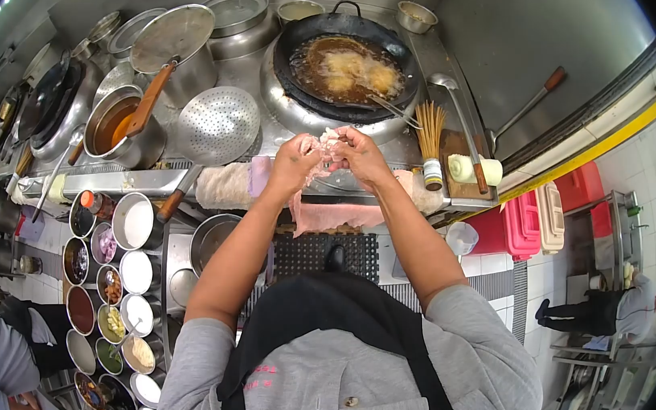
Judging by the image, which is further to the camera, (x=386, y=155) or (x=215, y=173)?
(x=386, y=155)

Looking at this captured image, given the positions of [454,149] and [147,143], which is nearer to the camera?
[147,143]

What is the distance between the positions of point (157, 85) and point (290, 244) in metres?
1.06

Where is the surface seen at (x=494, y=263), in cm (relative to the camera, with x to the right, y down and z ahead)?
(119.2, 40.7, 143.1)

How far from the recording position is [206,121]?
25.92 inches

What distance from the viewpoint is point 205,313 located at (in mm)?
314

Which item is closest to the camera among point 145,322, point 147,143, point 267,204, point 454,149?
point 267,204

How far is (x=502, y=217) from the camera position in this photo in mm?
967

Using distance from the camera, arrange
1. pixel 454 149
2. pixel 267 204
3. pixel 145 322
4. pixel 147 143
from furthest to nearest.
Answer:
pixel 454 149, pixel 147 143, pixel 145 322, pixel 267 204

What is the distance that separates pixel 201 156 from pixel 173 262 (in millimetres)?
751

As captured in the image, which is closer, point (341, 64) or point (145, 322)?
point (145, 322)

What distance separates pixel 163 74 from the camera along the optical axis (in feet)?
1.41

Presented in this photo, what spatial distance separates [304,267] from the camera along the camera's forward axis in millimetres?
1304

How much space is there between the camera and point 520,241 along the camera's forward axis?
0.91 m

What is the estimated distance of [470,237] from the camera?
39.93 inches

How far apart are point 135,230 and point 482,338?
0.76m

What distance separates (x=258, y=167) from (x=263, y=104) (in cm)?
30.5

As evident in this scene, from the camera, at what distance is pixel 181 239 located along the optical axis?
3.521 feet

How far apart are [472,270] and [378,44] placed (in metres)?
1.45

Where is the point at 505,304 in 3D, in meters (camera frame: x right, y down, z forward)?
(1.314, 0.711, 1.353)

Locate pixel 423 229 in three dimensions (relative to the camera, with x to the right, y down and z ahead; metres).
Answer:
(0.161, 0.040, 0.394)

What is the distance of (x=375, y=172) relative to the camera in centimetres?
40.9

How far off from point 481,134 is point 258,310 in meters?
0.87
